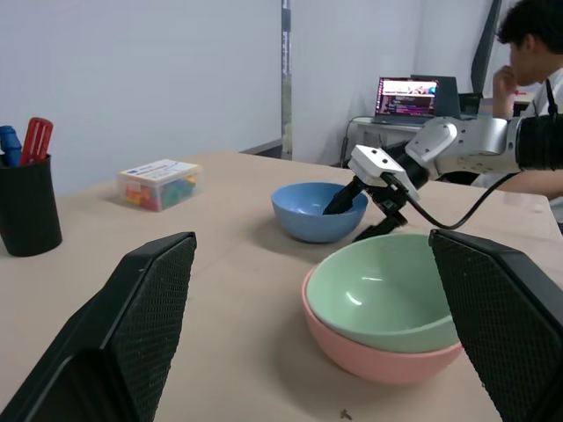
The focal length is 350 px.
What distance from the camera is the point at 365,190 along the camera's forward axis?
430mm

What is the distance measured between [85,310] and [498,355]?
8.0 cm

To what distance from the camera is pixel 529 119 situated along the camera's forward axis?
36.4 cm

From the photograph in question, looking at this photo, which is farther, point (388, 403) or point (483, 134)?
point (483, 134)

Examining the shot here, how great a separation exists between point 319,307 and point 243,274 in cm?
14.7

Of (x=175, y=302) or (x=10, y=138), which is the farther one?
(x=10, y=138)

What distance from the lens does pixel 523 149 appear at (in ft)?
1.157

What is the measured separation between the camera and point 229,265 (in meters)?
0.432

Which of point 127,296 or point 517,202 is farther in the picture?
point 517,202

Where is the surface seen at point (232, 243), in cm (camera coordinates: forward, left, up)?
(48.3, 6.9, -4.3)

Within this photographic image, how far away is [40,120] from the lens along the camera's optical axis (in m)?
0.415

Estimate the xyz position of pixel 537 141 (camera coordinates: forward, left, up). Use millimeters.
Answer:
(345, -256, 70)

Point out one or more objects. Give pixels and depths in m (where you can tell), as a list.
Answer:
- person [528, 36]
- pink bowl [378, 356]: 0.226 m
- laptop [409, 92]

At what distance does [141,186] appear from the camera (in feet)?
1.933

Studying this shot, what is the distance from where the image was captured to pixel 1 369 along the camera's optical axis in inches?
11.39

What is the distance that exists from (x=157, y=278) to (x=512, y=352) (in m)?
0.072

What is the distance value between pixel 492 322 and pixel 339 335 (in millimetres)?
175

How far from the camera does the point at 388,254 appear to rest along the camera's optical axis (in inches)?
12.85
